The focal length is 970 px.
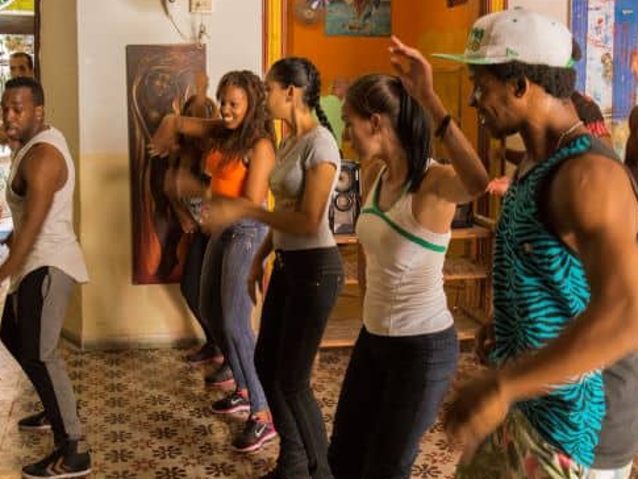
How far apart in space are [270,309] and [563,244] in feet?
6.21

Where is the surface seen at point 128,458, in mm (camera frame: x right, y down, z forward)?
(-818, 940, 4210)

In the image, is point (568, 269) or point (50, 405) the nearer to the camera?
point (568, 269)

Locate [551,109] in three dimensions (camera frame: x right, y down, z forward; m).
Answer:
(0.45, -0.25, 1.87)

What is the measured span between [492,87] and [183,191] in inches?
144

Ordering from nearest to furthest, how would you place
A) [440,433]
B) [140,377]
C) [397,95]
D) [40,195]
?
1. [397,95]
2. [40,195]
3. [440,433]
4. [140,377]

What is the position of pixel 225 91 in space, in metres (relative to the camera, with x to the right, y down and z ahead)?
(-0.42, -0.66, 4.34)

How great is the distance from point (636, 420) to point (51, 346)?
104 inches

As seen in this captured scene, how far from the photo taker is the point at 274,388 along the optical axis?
359cm

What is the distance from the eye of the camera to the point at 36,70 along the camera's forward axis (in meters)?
6.18

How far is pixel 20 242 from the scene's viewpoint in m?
3.68

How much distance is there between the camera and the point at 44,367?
391 cm

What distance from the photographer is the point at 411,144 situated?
2734mm

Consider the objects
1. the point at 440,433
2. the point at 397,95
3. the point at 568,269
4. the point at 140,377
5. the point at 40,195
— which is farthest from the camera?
the point at 140,377

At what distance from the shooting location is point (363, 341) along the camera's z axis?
2.78 meters

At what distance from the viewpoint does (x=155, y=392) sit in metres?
5.12

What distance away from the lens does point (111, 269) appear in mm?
5924

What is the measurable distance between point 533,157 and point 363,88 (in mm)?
950

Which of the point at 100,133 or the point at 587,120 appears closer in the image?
the point at 587,120

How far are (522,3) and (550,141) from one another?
4.57 meters

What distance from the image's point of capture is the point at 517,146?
20.4 feet

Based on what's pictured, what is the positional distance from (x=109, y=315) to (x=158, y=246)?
1.68ft

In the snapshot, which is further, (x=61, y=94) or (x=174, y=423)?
(x=61, y=94)
